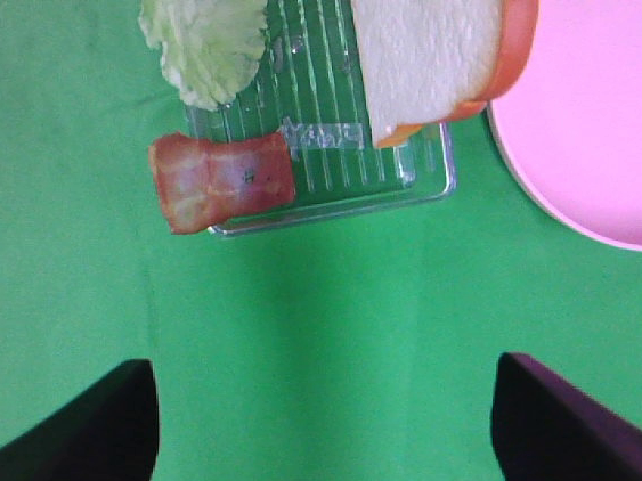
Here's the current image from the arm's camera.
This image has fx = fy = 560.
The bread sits 0.18 meters from the gripper's fingertips.
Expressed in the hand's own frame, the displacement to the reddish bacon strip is 0.06 meters to the left, 0.00 meters up and 0.18 meters forward.
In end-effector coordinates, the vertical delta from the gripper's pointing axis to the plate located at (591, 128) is 0.02 meters up.
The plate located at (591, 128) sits 0.35 meters from the camera.
